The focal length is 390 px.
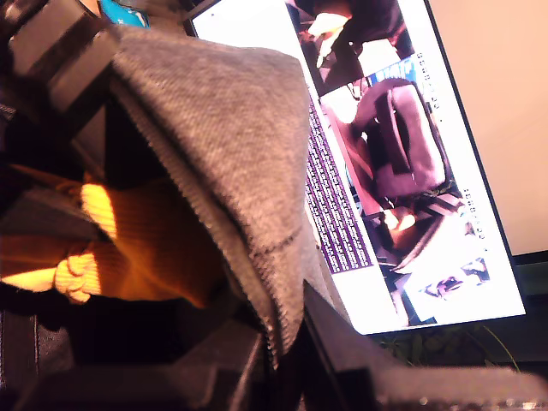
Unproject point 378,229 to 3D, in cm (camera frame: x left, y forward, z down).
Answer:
(-14.0, 54.6, 3.0)

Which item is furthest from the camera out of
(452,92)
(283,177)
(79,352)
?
(452,92)

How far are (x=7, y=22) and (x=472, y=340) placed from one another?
1.939 feet

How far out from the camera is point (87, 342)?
26.2cm

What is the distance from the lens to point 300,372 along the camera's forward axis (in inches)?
4.08

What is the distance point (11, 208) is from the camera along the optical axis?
0.118 meters

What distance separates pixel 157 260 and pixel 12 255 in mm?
65

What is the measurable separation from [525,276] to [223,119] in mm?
575

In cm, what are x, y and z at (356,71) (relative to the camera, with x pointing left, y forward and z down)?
(-10.0, 50.3, -17.6)

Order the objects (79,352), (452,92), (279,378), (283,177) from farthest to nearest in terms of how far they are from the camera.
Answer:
(452,92) → (79,352) → (283,177) → (279,378)

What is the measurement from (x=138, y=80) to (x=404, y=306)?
0.532 m

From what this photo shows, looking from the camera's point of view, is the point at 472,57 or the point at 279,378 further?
the point at 472,57

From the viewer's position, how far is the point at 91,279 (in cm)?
17.3

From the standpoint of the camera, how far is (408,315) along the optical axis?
561 millimetres

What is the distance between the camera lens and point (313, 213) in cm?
58.0

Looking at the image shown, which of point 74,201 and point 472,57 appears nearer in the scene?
point 74,201

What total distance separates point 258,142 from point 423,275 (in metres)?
0.480

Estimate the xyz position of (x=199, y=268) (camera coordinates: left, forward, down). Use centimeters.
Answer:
(3.3, 16.2, 2.5)

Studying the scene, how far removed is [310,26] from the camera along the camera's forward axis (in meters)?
0.512

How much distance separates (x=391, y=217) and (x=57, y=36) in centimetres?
48.1

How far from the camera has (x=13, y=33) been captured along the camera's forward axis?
10.3 centimetres

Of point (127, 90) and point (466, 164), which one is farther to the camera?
point (466, 164)

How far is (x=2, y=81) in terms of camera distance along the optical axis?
108mm
